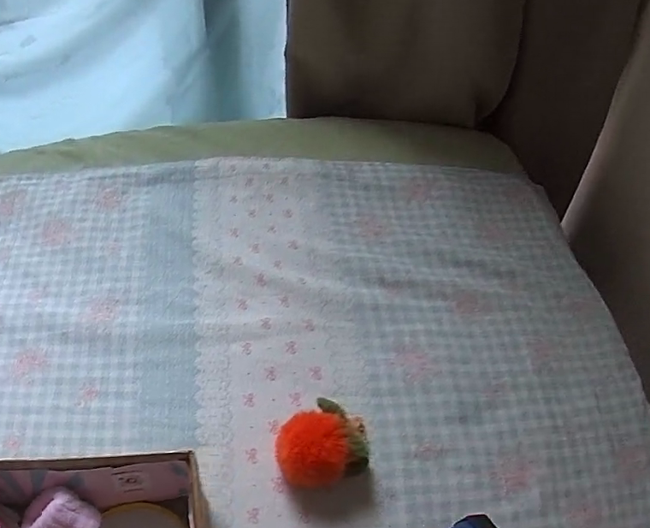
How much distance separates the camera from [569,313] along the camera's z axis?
63.8 cm

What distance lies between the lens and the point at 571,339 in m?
0.61

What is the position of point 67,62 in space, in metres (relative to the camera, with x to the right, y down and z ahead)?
(-0.482, -0.431, 0.912)

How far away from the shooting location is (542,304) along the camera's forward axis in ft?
2.11

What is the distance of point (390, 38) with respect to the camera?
78.2cm

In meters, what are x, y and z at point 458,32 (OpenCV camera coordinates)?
(0.221, -0.368, 0.757)

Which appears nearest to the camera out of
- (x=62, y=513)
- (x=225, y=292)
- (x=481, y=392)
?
(x=62, y=513)

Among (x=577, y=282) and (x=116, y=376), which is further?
(x=577, y=282)

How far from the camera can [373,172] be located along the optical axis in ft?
2.55

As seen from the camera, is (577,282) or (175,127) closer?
(577,282)

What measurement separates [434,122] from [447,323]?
1.462ft

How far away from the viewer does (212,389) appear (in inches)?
20.88

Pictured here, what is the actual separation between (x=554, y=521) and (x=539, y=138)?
2.227 ft

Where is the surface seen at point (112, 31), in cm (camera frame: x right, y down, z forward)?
(-38.0, -47.3, 89.6)

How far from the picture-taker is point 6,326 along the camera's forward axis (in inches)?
21.90

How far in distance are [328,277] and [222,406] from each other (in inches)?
8.18

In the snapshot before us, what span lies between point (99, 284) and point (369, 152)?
45.0 cm

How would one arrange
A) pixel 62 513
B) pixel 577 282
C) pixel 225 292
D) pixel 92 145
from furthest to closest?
pixel 92 145 → pixel 577 282 → pixel 225 292 → pixel 62 513

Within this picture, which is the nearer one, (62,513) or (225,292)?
(62,513)

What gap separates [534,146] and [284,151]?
47.2 centimetres

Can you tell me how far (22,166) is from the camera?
29.99 inches

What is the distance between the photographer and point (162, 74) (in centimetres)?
100.0

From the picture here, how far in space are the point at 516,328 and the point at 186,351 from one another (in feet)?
1.29
